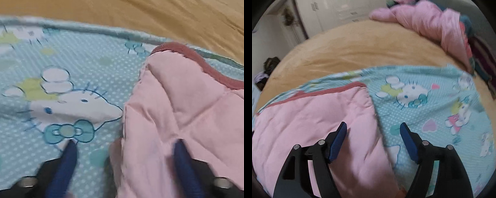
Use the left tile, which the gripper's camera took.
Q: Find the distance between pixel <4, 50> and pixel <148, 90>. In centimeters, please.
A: 21.0 cm
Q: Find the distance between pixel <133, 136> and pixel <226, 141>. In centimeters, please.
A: 7.5 cm
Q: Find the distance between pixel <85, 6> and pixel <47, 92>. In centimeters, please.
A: 21.3 cm
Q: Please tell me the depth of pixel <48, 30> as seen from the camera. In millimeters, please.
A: 275 mm
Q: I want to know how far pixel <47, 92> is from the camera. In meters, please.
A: 0.210 m
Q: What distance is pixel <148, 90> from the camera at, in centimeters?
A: 14.5 cm
